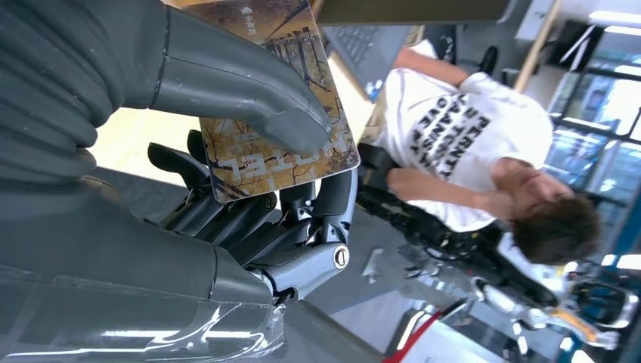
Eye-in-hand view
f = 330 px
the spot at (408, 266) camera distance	7 feet
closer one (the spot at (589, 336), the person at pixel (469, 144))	The person at pixel (469, 144)
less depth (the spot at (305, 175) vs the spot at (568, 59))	The spot at (305, 175)
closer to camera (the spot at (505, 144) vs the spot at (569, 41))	The spot at (505, 144)
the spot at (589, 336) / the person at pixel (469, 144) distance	4 feet
